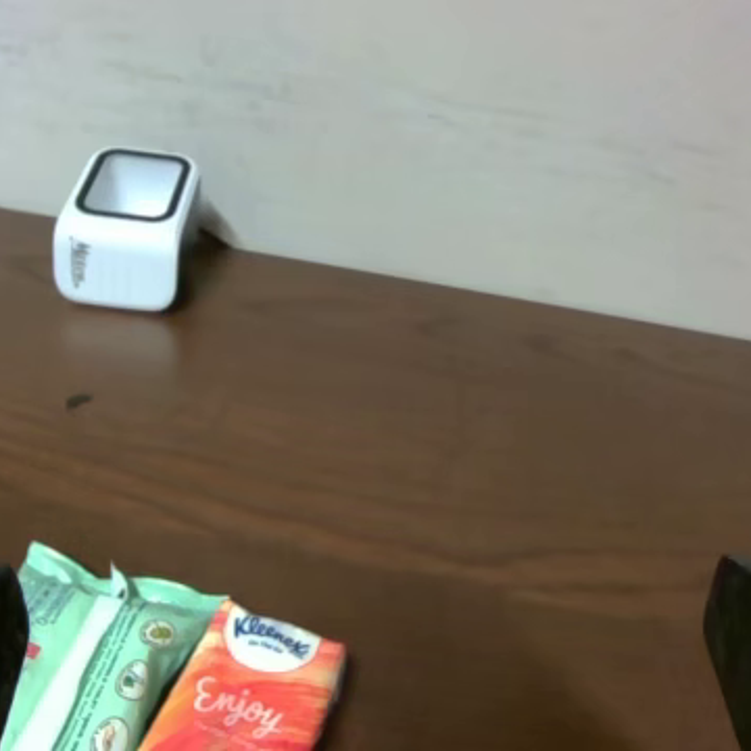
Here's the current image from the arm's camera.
Query: Which direction and how far sideways to align the fingertips with the green-and-white package? No need to be exact. Don't use digits.
Result: Left eight centimetres.
Query: What distance separates the green-and-white package from the camera? No need to be exact. Don't use digits.
Result: Twenty-three centimetres.
Query: Give the vertical distance between the gripper's pointing direction and the green-and-white package in the hand-mounted camera view. No need to be exact. Don't use digits.
Result: Down eleven centimetres.
